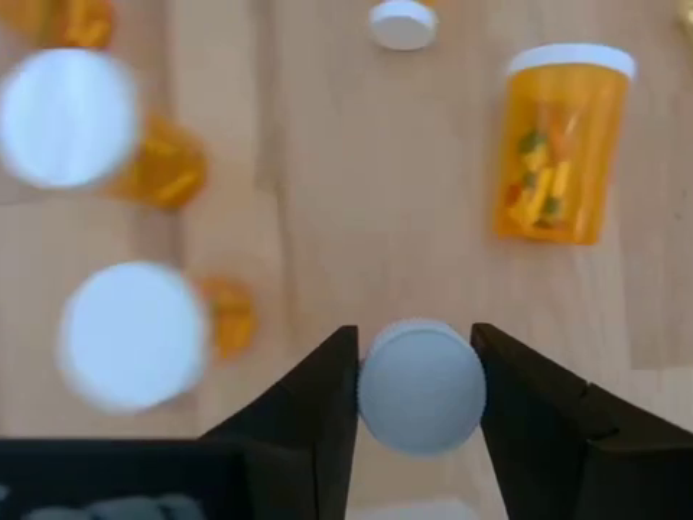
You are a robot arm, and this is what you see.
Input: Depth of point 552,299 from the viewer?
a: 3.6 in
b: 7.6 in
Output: b
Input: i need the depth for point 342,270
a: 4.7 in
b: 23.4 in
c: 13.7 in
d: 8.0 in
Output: d
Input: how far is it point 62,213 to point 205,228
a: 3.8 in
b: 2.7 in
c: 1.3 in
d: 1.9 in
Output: b
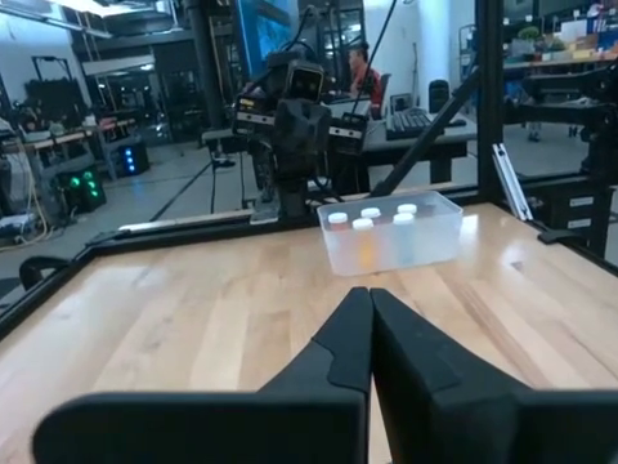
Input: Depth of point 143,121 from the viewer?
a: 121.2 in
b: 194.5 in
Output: b
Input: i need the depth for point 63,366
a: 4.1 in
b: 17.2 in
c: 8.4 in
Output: b
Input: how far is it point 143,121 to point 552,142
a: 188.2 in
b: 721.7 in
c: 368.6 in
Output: a
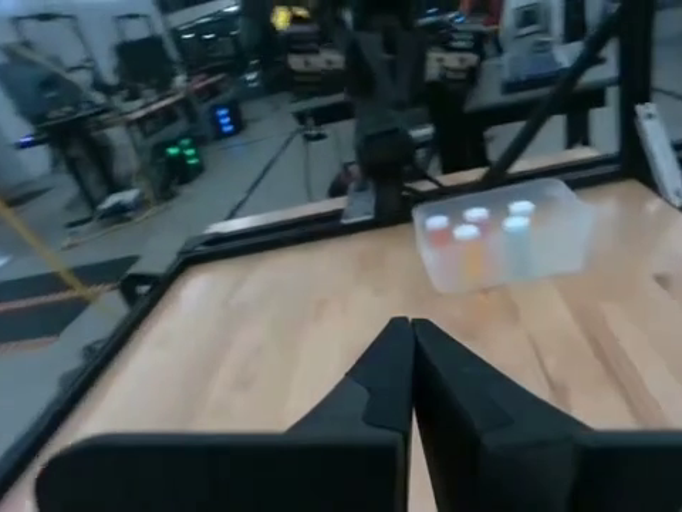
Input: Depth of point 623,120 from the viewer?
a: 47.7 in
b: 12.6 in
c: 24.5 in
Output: c
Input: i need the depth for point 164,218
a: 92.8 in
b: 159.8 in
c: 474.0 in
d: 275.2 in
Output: b
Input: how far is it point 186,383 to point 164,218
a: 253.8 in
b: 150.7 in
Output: b
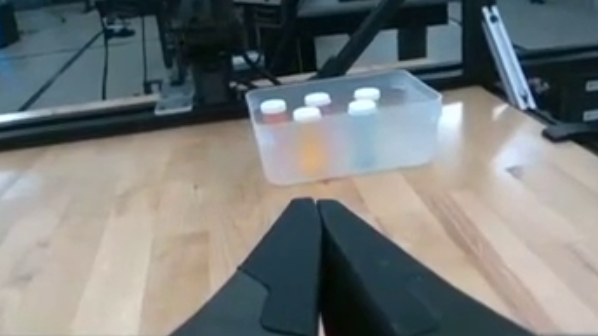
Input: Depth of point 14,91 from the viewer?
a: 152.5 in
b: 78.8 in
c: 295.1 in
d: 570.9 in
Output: a
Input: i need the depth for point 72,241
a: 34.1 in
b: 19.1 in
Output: b
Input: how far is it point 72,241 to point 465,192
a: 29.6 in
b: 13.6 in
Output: b
